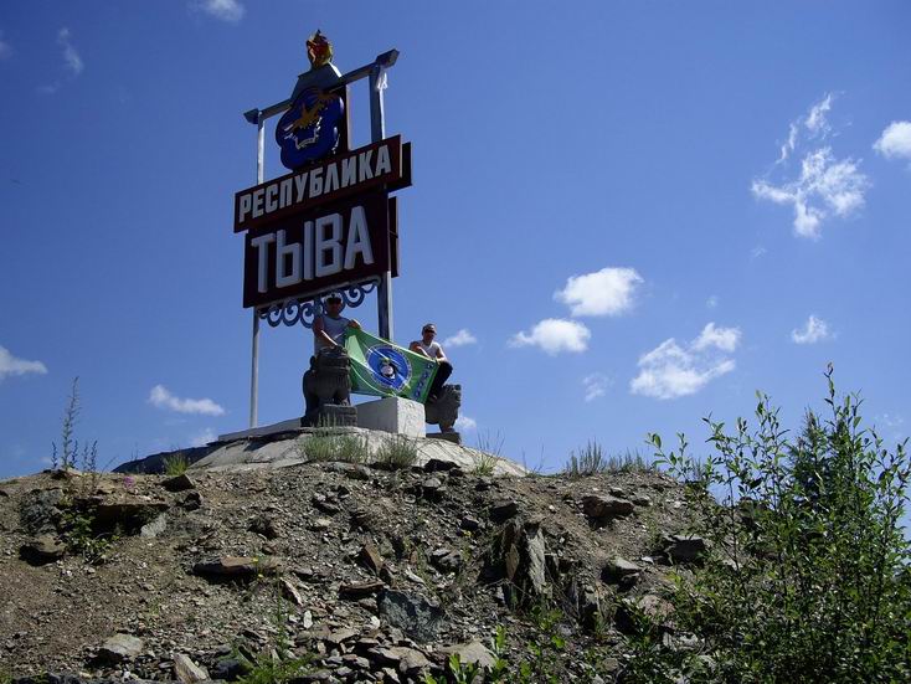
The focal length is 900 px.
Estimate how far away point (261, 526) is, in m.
7.211
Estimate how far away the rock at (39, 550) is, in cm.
669.1
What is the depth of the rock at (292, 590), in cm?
624.6
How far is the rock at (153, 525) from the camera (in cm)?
716.0
